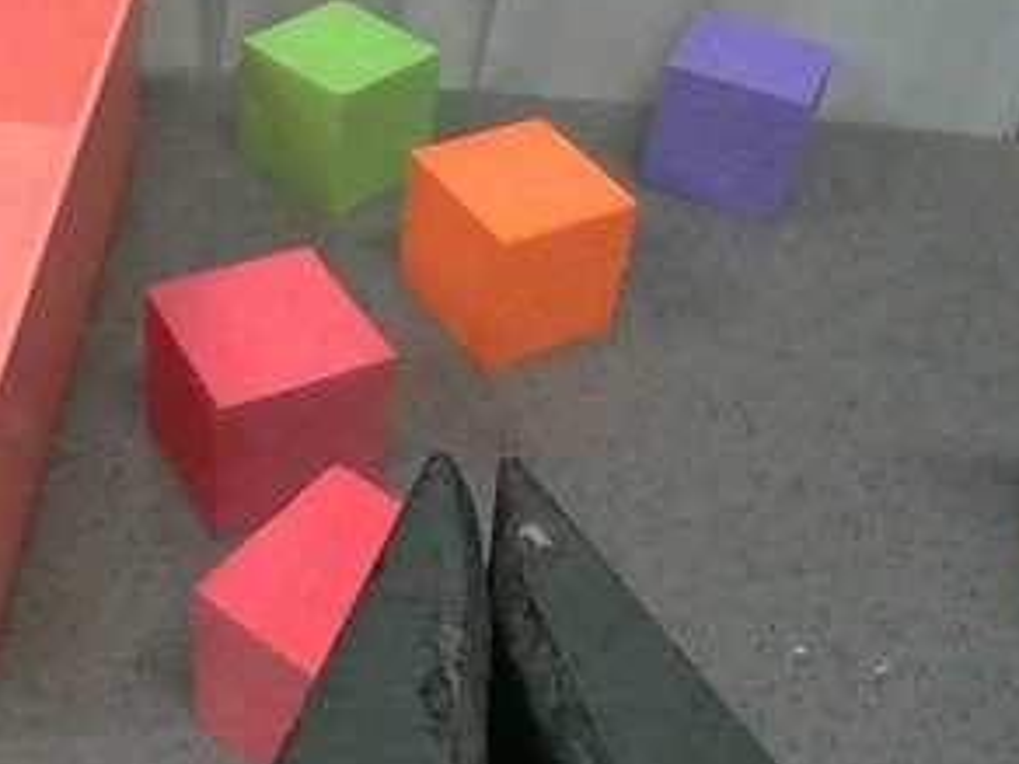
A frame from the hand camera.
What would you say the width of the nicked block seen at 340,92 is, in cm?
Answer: That'd be about 8.2 cm.
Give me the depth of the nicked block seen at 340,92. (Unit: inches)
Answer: Estimated at 21.8 in.
